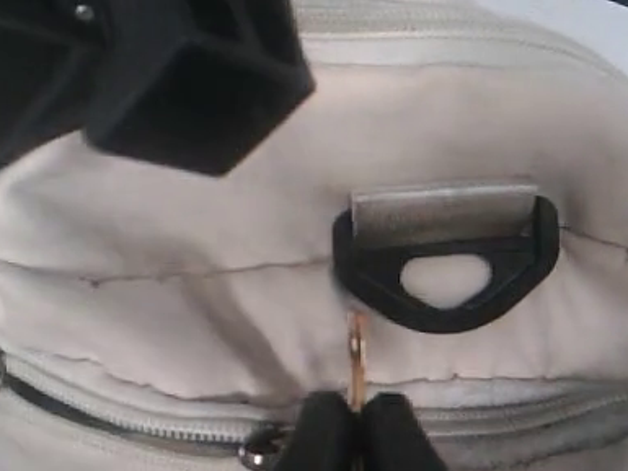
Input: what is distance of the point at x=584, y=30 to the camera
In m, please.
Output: Its depth is about 0.506m.
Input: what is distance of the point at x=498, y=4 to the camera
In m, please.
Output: Its depth is about 0.507m.
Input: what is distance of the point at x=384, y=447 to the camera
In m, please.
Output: Its depth is about 0.098m.
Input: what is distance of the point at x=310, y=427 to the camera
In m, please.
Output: Its depth is about 0.102m.
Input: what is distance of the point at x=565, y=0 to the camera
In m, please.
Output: Its depth is about 0.522m.
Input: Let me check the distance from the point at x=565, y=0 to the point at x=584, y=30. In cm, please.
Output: It comes to 2.9cm.
